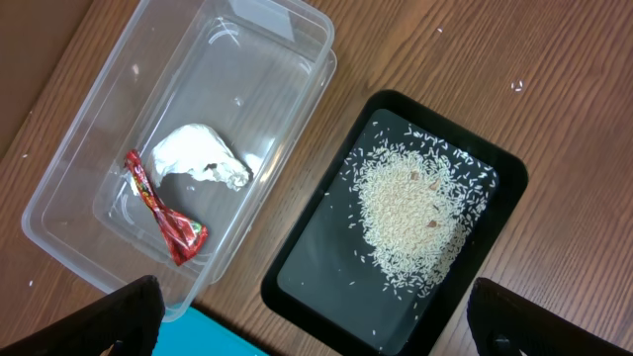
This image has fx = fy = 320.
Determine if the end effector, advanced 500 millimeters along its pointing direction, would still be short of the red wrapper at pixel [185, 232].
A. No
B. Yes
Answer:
A
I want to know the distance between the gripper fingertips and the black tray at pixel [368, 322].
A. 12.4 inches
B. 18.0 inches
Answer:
A
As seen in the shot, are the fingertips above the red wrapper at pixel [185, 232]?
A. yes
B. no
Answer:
B
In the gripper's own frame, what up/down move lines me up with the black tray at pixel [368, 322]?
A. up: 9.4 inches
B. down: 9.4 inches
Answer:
B
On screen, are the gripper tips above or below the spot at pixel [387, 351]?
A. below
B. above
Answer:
B
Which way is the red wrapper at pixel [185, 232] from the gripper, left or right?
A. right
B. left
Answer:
B
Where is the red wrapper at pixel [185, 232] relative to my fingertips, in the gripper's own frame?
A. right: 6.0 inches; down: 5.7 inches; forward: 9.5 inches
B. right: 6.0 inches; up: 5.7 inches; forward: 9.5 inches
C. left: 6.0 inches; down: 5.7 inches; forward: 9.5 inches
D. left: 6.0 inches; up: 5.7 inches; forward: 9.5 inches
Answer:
C
